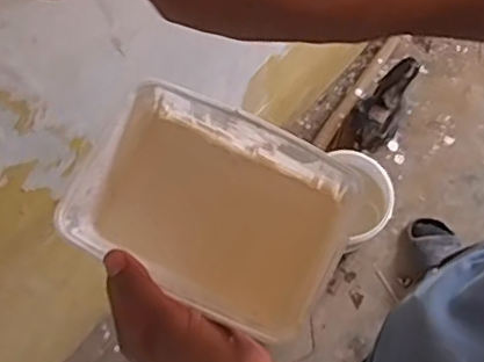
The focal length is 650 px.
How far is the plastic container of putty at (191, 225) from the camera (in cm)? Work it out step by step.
Edge pixels: (98, 146), (332, 272)
Real size ≈ 17.4 cm
Apparent size = √((332 − 98)² + (272 − 146)²) = 266 px
Depth = focal length × real size / apparent size = 650 × 17.4 / 266 = 42.5 cm
